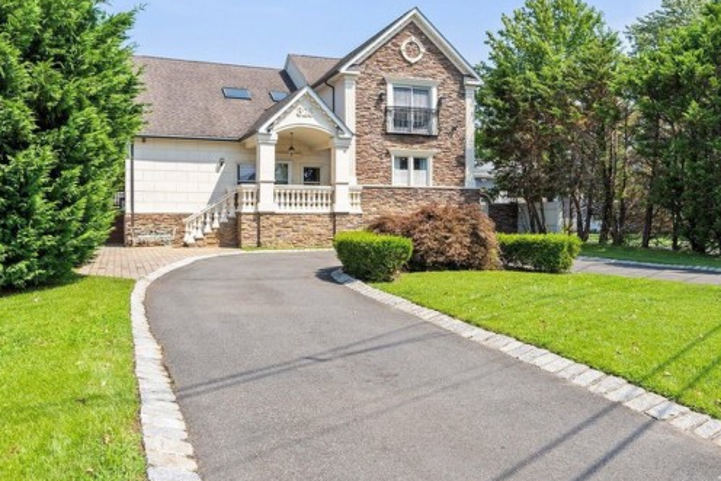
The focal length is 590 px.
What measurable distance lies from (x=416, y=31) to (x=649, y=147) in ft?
35.2

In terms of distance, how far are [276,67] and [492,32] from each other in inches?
491

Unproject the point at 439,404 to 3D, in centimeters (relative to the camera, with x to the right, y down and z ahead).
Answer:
(75, 151, 561)

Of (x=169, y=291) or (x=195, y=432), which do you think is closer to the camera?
(x=195, y=432)

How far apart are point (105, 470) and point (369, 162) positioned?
69.2 feet

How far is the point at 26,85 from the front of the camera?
33.6 feet

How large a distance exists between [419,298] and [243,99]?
18085mm

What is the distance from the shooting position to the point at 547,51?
29.1 metres

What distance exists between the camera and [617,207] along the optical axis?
27.5 m

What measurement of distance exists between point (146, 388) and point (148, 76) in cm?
2225

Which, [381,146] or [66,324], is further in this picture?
[381,146]

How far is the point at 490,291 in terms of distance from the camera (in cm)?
1093

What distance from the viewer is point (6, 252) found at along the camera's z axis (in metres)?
10.6

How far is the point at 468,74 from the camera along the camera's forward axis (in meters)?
25.8

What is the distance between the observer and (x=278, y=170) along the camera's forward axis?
998 inches

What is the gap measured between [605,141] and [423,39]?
900cm

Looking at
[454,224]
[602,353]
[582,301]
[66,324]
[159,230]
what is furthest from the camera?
[159,230]

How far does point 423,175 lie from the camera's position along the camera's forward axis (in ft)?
83.6

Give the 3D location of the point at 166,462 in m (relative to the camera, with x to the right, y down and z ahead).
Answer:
(-1.35, 1.54, 4.31)

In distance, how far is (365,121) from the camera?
2446cm

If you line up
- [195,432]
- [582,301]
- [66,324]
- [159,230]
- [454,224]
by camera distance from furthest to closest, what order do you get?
[159,230] > [454,224] > [582,301] > [66,324] > [195,432]

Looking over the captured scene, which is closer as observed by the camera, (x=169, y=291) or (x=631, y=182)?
(x=169, y=291)

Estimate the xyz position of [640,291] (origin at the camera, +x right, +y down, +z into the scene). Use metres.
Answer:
(5.29, 0.94, 11.08)
